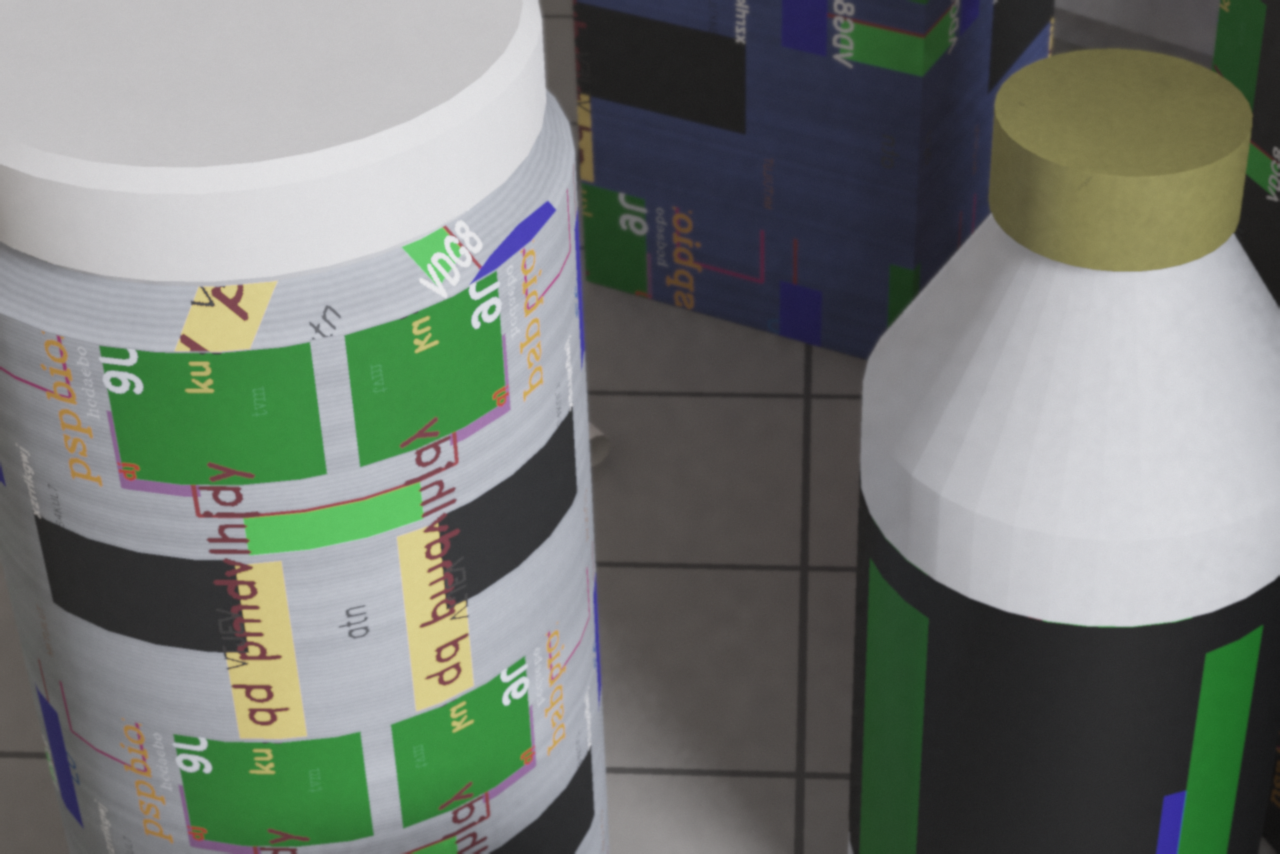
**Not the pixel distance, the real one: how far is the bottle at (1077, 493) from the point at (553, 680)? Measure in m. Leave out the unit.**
0.073

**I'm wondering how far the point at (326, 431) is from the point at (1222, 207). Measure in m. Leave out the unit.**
0.107

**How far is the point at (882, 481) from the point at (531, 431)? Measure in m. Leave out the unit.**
0.047

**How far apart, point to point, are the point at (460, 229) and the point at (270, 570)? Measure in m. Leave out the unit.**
0.046

